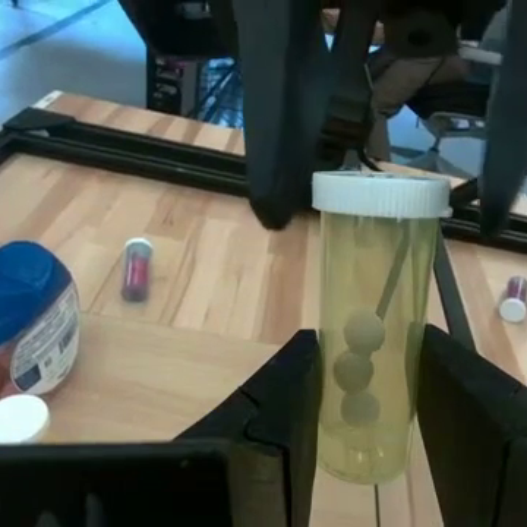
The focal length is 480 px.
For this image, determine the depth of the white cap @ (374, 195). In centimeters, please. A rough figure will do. About 8 cm.
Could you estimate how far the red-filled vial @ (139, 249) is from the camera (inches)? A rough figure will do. About 18 in.
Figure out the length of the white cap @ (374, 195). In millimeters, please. About 25 mm.
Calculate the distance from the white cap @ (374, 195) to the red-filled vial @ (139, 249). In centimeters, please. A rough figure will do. About 40 cm.
